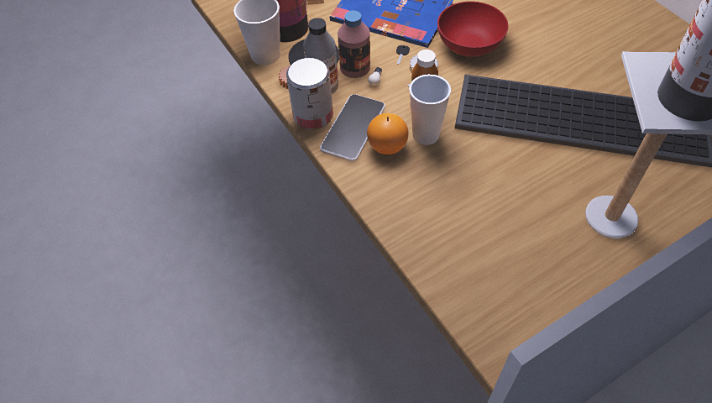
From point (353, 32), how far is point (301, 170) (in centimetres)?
77.1

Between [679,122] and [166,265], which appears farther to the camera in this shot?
[166,265]

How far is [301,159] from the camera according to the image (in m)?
1.882

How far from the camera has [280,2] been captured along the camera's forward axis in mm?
1196

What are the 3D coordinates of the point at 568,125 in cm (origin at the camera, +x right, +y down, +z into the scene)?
(37.3, -13.3, 110.3)

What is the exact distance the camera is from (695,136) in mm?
1084

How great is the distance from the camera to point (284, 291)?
163.3 cm

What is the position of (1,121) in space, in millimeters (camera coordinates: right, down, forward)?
(-1133, -256, 2012)

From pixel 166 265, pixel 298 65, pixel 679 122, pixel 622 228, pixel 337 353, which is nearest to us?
pixel 679 122

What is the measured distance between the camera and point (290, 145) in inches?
75.39

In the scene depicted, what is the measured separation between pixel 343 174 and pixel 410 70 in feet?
0.899

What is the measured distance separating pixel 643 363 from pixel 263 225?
1.026 m

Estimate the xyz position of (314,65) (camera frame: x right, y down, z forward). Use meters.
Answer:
(-0.071, -0.232, 1.076)

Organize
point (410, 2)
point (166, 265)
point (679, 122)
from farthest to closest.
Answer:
point (166, 265) > point (410, 2) > point (679, 122)

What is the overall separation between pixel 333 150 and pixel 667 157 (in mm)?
567

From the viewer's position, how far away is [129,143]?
6.364 ft

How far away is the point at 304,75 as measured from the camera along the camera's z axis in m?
1.063

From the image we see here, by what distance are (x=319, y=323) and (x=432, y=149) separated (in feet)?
2.162

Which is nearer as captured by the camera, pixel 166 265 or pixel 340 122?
pixel 340 122

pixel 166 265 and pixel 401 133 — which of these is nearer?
pixel 401 133

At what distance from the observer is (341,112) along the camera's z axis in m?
1.150

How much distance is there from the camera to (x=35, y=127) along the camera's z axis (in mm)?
1993

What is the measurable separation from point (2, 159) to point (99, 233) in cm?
45.6
